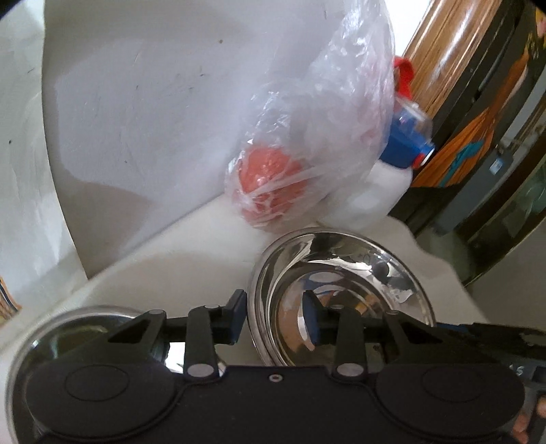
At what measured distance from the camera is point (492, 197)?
1512 millimetres

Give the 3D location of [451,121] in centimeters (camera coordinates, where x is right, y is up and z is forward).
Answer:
(39.3, 25.4, 42.5)

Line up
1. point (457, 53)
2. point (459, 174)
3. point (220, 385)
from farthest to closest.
point (459, 174) > point (457, 53) > point (220, 385)

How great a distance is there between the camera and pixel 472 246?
1.733 meters

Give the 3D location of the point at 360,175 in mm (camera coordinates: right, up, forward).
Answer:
(69, 48, 196)

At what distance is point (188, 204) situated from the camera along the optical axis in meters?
0.214

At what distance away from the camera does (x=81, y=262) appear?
136mm

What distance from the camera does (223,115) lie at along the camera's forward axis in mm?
176

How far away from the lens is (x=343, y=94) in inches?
5.85

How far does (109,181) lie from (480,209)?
7.763ft

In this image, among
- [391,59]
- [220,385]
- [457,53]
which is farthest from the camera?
[457,53]

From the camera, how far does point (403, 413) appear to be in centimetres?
3.9

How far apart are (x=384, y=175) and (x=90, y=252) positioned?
24.5 cm

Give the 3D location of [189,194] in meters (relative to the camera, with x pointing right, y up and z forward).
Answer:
(-0.074, 0.035, 0.209)

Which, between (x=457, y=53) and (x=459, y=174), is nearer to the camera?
(x=457, y=53)

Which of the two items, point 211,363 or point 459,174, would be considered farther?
point 459,174

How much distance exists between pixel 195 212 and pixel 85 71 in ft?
0.523

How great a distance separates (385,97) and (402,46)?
174 mm

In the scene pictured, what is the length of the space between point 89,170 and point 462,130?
28.87 inches

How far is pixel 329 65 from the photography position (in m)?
0.145

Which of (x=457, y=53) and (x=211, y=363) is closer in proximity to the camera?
(x=211, y=363)

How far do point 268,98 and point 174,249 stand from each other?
0.139m

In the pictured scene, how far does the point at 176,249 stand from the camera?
19.2 centimetres
